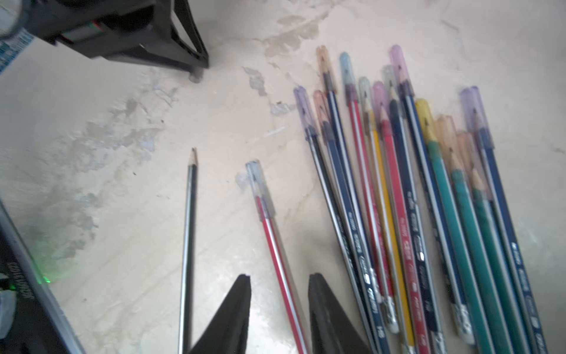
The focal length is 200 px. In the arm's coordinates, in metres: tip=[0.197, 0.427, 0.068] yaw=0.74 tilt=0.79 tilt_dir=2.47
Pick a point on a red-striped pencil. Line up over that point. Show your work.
Red-striped pencil: pixel (273, 245)
Where the gripper would land: (292, 274)
Gap right in the picture: about -0.014 m
Gap up in the picture: about 0.019 m
Picture right, in the arm's axes = (cos(yaw), sin(yaw)) = (cos(0.74), sin(0.74)) = (0.738, 0.674)
Picture up, in the arm's axes = (-sin(yaw), cos(yaw)) = (-0.674, 0.738)
Move = gap right * picture right + gap up * picture up = -0.014 * (0.738, 0.674) + 0.019 * (-0.674, 0.738) = (-0.023, 0.005) m
Target = tip + move = (0.197, 0.427) + (-0.023, 0.005) = (0.174, 0.432) m
Distance to move = sqrt((-0.023)^2 + 0.005^2) = 0.024 m
Already lined up (within 0.02 m)? 0.024 >= 0.02, so no
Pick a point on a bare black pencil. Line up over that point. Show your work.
Bare black pencil: pixel (190, 229)
Where the gripper would land: (292, 274)
Gap right in the picture: about -0.084 m
Gap up in the picture: about 0.029 m
Picture right, in the arm's axes = (cos(yaw), sin(yaw)) = (cos(0.74), sin(0.74)) = (0.738, 0.674)
Picture up, in the arm's axes = (-sin(yaw), cos(yaw)) = (-0.674, 0.738)
Move = gap right * picture right + gap up * picture up = -0.084 * (0.738, 0.674) + 0.029 * (-0.674, 0.738) = (-0.082, -0.035) m
Target = tip + move = (0.197, 0.427) + (-0.082, -0.035) = (0.115, 0.392) m
Distance to move = sqrt((-0.082)^2 + (-0.035)^2) = 0.089 m
Already lined up (within 0.02 m)? 0.089 >= 0.02, so no
